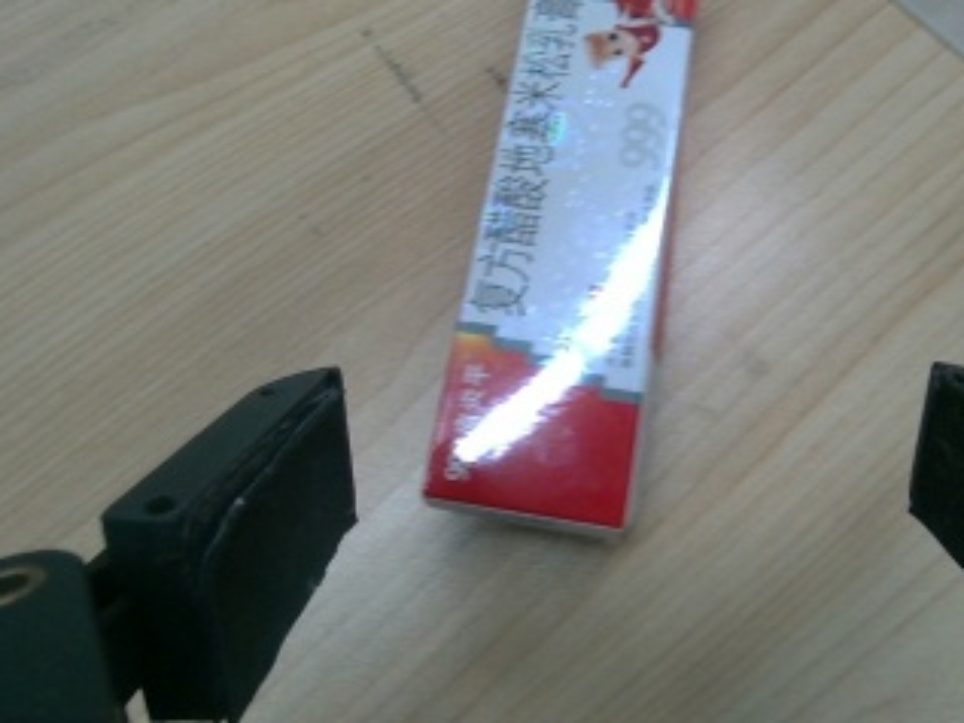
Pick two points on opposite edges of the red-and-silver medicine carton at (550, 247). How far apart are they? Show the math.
Physical size ≈ 3.9 cm
Opposite edges: (478, 235), (664, 268)
Size in pixels = sqrt((664 - 478)^2 + (268 - 235)^2) = 189 px
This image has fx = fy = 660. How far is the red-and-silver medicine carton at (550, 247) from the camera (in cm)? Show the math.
Distance = focal length * physical size / size in pixels = 660 * 3.9 / 189 = 13.6 cm
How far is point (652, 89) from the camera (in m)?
0.147
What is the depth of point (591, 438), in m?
0.126
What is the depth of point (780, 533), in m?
0.142
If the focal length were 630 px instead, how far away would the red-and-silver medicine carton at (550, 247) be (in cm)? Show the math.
Distance = focal length * physical size / size in pixels = 630 * 3.9 / 189 = 13.0 cm
